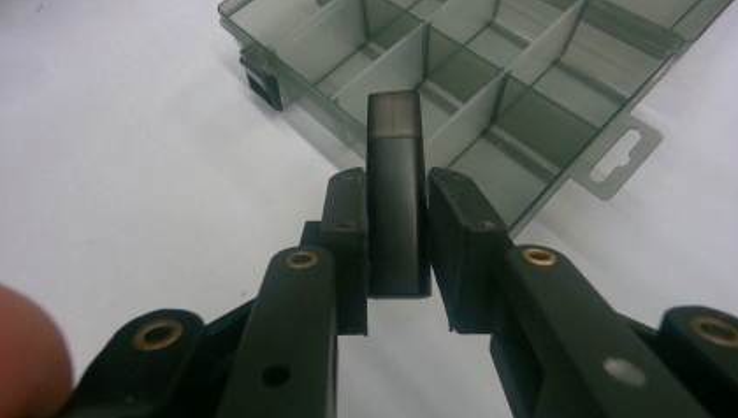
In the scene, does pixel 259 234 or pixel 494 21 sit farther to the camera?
pixel 494 21

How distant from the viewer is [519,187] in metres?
0.191

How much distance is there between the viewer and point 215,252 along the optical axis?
0.645ft

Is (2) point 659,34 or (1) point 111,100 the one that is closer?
(2) point 659,34

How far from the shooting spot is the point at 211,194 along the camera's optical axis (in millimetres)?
210

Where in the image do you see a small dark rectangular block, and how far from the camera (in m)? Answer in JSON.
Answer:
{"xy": [396, 187], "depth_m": 0.104}

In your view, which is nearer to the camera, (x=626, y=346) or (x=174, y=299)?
(x=626, y=346)

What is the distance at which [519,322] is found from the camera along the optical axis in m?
0.066

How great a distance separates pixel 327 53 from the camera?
0.221m

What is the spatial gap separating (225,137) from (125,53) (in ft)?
0.375

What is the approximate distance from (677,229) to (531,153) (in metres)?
0.073

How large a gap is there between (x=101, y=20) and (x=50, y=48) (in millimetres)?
40

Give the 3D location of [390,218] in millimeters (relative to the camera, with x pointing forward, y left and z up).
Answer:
(102, -6, -3)

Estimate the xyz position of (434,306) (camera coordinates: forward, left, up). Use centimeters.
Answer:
(17.4, -3.0, -4.4)

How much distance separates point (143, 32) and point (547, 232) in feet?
0.967

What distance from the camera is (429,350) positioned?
0.547ft

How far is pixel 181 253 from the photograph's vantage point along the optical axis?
7.81 inches

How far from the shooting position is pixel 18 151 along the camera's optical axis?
23.8 cm

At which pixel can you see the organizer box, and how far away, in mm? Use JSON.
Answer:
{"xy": [491, 78], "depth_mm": 180}
